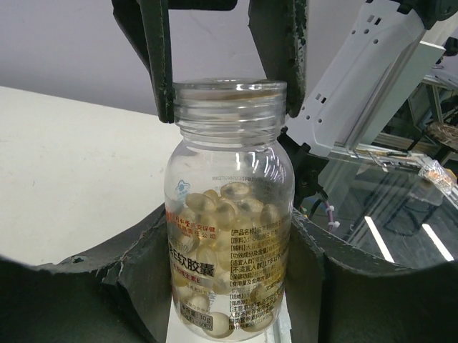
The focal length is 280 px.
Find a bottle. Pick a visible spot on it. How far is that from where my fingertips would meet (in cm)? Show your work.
Where the fingertips would meet: at (229, 208), depth ≈ 14.9 cm
Bottle: at (230, 184), depth ≈ 9.5 cm
Forward = object depth − fingertip depth = 9.5 − 14.9 = -5.4 cm
Right of the fingertips ≈ 0.0 cm
Down from the fingertips ≈ -1.5 cm
Distance = √(forward² + right² + down²) = √((-5.4)² + 0.0² + (-1.5)²) = 5.6 cm
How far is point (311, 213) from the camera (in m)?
0.494
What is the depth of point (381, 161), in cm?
74.0
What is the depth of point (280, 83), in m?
0.091
